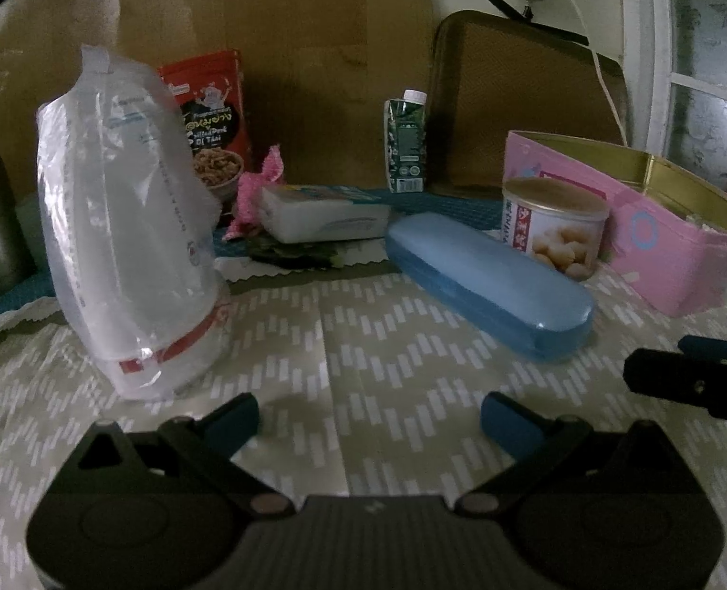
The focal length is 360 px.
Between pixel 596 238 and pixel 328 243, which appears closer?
pixel 596 238

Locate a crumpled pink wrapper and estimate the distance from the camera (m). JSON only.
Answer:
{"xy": [248, 195], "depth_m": 0.277}

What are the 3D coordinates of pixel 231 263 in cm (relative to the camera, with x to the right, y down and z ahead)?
(-10.0, -2.5, 25.7)

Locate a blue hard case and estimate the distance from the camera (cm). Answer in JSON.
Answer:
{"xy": [490, 287], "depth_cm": 16.5}

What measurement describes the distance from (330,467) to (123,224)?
12.5cm

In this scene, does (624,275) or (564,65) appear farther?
(564,65)

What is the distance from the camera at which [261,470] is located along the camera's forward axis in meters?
0.121

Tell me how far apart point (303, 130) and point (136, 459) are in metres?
0.427

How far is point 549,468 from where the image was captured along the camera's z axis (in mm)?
63

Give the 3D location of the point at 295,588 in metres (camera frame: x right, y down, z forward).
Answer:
(-0.010, 0.040, 0.036)

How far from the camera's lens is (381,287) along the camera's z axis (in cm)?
22.1

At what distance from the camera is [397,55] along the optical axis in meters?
0.375

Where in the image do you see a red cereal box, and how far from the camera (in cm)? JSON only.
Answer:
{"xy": [208, 125], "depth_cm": 29.8}

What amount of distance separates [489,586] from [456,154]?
0.475 meters

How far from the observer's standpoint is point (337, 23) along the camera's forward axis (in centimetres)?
34.5

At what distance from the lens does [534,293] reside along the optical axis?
0.154 meters

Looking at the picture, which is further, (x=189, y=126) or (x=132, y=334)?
(x=189, y=126)

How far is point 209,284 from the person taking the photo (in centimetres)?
16.4

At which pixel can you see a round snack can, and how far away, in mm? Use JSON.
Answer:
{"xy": [554, 230], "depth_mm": 203}

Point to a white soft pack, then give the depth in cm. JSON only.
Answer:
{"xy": [325, 213], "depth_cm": 24.3}

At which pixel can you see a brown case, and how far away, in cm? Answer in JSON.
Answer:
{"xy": [523, 106], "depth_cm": 40.6}

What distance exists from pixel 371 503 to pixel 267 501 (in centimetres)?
2.0

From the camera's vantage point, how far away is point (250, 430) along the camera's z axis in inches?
4.82
